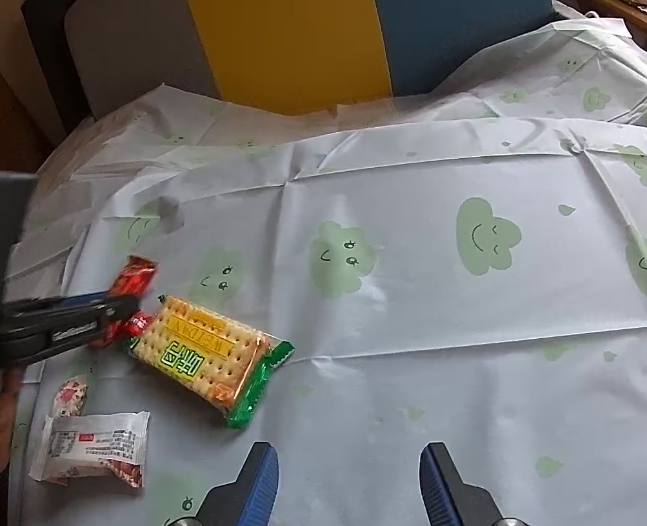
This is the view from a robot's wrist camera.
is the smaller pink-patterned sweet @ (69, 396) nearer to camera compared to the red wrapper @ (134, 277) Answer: Yes
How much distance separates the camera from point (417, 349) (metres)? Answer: 0.208 metres, roughly.
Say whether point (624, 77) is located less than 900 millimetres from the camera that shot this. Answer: Yes
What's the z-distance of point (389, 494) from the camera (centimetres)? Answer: 16.1 centimetres or so.
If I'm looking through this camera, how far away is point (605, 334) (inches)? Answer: It's roughly 7.1 inches from the lens.
